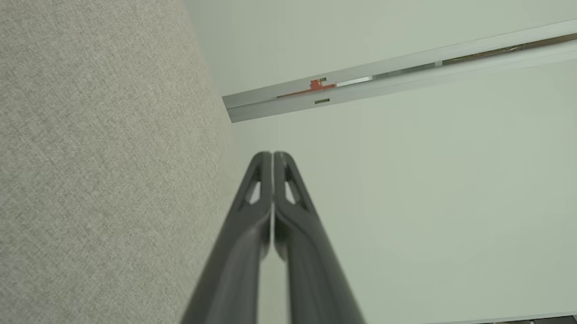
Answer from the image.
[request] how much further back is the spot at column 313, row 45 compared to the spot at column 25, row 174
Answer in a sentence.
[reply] With the spot at column 25, row 174 set to zero depth, the spot at column 313, row 45 sits at 54.6 cm.
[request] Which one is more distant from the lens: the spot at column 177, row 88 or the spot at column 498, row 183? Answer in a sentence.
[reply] Of the spot at column 177, row 88 and the spot at column 498, row 183, the one with the larger depth is the spot at column 498, row 183.
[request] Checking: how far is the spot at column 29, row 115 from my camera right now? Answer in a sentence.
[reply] Looking through the camera, the spot at column 29, row 115 is about 15.1 cm away.
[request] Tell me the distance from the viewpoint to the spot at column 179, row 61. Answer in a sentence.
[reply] Measured from the camera, the spot at column 179, row 61 is 31.2 cm away.
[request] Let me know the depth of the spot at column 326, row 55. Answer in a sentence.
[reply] The distance from the camera to the spot at column 326, row 55 comes out to 70.1 cm.
